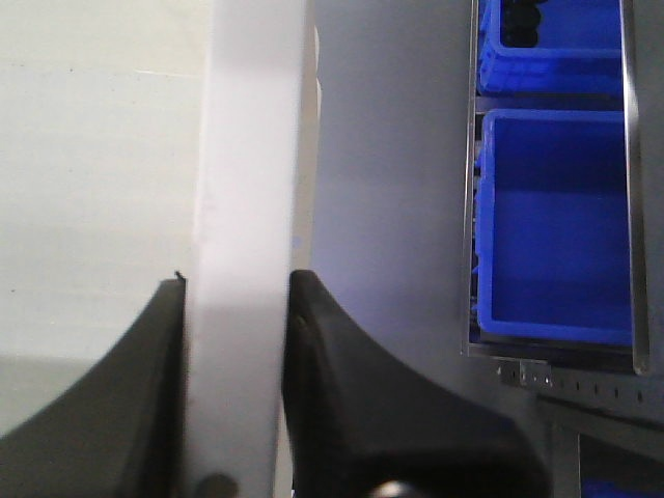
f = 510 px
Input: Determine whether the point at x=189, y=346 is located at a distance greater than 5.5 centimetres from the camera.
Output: Yep.
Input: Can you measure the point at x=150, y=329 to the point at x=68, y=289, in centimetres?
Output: 24.6 centimetres.
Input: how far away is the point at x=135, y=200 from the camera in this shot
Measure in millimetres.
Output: 308 millimetres.
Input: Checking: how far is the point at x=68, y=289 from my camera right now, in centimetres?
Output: 30.3 centimetres.
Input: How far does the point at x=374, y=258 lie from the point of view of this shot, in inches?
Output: 38.2 inches.
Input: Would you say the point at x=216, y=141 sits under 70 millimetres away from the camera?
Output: Nope.
